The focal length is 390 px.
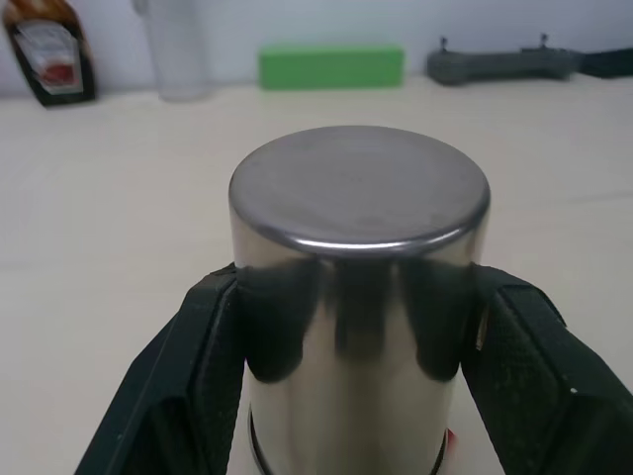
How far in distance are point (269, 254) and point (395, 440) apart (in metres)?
0.05

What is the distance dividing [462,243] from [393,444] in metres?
0.05

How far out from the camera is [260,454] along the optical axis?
0.337ft

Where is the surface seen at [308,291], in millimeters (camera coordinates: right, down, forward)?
(-2, 9, 66)

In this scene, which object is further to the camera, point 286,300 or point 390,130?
point 390,130

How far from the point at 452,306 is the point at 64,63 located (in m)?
0.60

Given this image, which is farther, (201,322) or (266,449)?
(266,449)

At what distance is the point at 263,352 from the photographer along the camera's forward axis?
3.07 inches

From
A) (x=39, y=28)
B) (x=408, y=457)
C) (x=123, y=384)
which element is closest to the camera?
(x=123, y=384)

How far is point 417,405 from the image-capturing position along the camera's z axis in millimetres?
80

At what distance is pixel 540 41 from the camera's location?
2.110 feet

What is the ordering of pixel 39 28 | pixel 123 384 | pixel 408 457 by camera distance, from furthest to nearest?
pixel 39 28 > pixel 408 457 > pixel 123 384

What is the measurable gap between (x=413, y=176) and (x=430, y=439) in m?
0.06

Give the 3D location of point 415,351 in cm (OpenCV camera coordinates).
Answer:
(1.8, 2.1, 7.2)

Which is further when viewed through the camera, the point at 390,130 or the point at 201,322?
the point at 390,130

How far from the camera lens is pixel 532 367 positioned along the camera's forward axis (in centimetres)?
6.2

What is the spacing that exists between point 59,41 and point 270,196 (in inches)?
22.19

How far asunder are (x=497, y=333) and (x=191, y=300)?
0.189 feet

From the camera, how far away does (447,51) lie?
58.9 cm

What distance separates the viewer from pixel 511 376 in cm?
6.7

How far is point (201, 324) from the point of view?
68 mm

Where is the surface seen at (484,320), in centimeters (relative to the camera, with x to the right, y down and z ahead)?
(3.2, 1.6, 7.6)

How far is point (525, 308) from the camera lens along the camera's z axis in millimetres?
70
